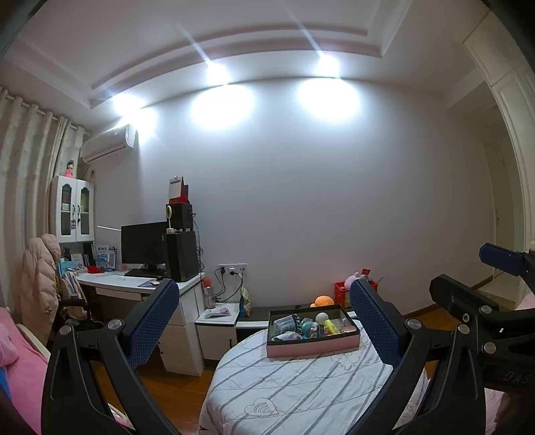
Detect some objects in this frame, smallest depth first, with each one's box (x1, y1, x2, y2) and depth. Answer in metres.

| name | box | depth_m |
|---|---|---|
| pink black storage box | [266, 304, 360, 358] | 0.488 |
| white desk | [77, 272, 201, 301] | 1.226 |
| orange plush toy | [310, 295, 334, 308] | 1.359 |
| black computer tower | [165, 231, 200, 282] | 1.394 |
| red plastic basket | [333, 280, 379, 308] | 1.429 |
| black computer tower | [169, 203, 194, 231] | 1.441 |
| black keyboard | [125, 269, 166, 279] | 1.553 |
| black computer monitor | [121, 222, 168, 277] | 1.573 |
| white air conditioner | [81, 124, 138, 164] | 1.670 |

